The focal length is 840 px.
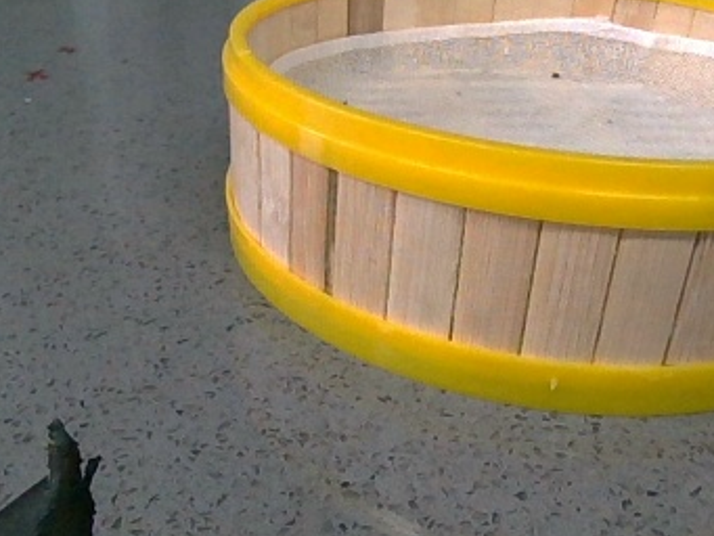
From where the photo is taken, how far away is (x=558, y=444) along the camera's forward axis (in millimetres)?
201

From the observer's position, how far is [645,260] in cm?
19.0

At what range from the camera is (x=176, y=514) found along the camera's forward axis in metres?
0.175

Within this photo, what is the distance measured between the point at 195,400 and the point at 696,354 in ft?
0.411

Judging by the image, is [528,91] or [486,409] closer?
[486,409]

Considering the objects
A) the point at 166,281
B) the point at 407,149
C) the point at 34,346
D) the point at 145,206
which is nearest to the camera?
the point at 407,149

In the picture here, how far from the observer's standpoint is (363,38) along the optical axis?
0.358 metres

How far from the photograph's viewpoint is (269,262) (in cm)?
24.4

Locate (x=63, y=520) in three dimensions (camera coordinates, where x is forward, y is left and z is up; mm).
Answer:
(88, 31, -27)

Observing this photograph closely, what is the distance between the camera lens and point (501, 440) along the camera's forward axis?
202 millimetres

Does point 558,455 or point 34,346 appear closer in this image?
point 558,455

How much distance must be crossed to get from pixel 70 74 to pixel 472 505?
35.2 centimetres

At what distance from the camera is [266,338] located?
0.774ft

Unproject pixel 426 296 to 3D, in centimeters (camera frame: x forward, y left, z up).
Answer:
(20.9, -1.7, -0.7)

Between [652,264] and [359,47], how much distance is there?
7.87 inches

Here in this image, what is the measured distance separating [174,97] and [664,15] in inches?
9.03

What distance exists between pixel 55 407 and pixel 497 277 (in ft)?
0.370

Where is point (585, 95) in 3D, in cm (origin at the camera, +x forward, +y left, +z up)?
(35.7, -9.6, 7.2)

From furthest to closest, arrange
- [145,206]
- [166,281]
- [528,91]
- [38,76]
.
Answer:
[38,76] → [528,91] → [145,206] → [166,281]

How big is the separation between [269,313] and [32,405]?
7.2 cm

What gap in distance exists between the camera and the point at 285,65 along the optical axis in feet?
1.045

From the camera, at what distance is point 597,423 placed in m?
0.209

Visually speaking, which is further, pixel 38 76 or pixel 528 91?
pixel 38 76
